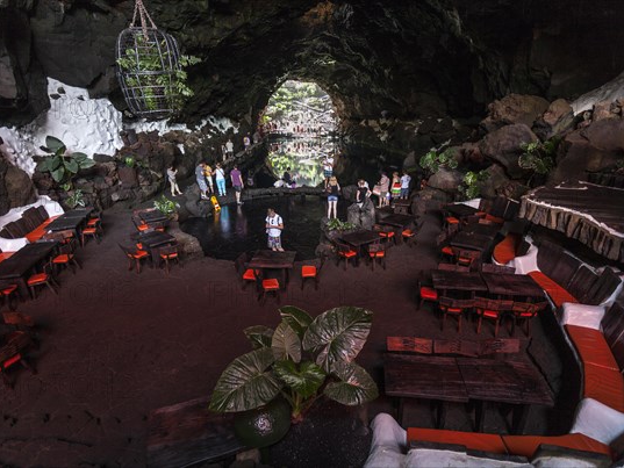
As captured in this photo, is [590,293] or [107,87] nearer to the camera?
[590,293]

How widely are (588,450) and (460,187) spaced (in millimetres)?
10834

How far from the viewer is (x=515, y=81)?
18.6 meters

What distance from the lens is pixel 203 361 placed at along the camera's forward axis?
5.88 m

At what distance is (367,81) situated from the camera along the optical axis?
35711mm

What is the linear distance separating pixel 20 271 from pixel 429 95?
29129mm

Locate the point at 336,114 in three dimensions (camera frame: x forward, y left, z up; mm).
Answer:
(53281, -3697, 17806)

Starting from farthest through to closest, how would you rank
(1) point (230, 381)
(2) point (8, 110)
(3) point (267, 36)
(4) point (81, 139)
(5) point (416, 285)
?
(3) point (267, 36)
(4) point (81, 139)
(2) point (8, 110)
(5) point (416, 285)
(1) point (230, 381)

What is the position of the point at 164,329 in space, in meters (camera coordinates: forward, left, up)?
(6.78, 2.74, -1.77)

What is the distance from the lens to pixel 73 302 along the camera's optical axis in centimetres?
776

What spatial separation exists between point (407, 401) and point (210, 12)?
20317 millimetres

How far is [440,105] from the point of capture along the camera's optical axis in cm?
2857

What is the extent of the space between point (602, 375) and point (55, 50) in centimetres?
1931

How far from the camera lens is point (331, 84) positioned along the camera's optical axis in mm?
42536

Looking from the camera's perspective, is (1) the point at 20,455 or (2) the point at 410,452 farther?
(1) the point at 20,455

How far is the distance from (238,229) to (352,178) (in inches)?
454

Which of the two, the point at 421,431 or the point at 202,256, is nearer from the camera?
the point at 421,431

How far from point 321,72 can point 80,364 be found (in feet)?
130

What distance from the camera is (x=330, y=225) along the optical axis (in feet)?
35.2

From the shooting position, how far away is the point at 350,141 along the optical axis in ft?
143

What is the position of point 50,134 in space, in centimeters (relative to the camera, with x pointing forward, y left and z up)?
(1443, 1024, 393)

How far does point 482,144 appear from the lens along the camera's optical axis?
45.1ft

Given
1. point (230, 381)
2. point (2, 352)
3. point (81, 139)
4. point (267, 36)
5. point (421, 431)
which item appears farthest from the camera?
point (267, 36)
